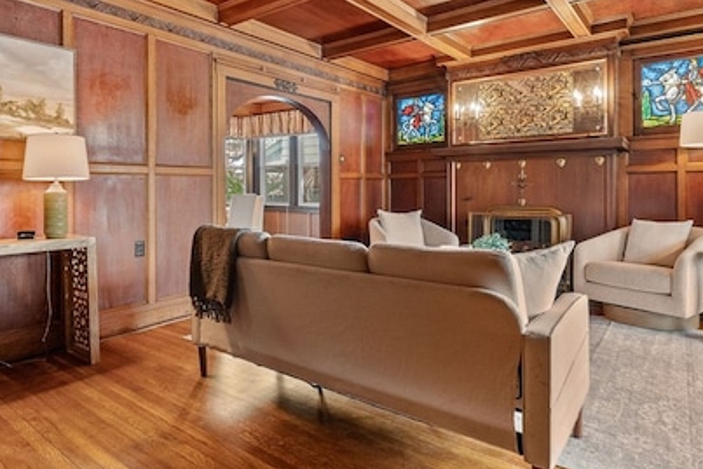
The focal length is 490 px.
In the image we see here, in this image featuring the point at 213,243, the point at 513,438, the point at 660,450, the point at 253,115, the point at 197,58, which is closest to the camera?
the point at 513,438

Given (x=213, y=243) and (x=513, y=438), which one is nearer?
(x=513, y=438)

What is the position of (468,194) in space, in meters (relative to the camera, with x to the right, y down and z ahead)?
(1.40, -0.51, 6.12)

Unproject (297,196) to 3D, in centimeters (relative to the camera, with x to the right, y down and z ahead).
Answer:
(-91, -63, 777)

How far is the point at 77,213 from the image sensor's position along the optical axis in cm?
349

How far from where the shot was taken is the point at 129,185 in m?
3.82

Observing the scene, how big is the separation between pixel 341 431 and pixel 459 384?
0.72 metres

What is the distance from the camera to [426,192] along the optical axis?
6701 millimetres

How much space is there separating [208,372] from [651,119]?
4990 millimetres

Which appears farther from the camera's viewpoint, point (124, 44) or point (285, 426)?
point (124, 44)

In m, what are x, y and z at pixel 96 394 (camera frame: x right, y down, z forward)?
(-1.45, 0.91, 2.68)

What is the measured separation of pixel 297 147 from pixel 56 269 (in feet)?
15.7

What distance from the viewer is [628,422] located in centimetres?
256

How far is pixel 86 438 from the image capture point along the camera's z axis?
2215mm

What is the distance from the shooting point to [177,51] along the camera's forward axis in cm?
406

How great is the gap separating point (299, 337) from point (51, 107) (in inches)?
96.7

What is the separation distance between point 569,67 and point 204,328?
4.77m

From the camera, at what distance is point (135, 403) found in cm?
258

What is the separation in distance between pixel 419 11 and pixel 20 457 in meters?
4.57

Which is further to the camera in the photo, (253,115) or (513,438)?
(253,115)

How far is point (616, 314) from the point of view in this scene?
4432 millimetres

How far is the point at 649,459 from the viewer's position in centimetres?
223

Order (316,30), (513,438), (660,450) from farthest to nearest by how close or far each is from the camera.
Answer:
1. (316,30)
2. (660,450)
3. (513,438)
